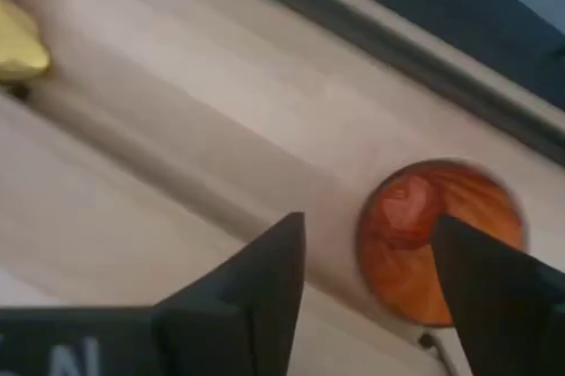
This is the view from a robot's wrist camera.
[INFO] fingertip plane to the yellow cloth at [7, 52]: 7.4 inches
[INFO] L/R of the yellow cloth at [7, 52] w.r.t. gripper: left
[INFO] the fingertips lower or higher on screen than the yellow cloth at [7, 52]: lower
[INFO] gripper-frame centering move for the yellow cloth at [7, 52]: left by 9.8 inches, then up by 1.8 inches
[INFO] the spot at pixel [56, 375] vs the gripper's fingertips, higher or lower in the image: lower
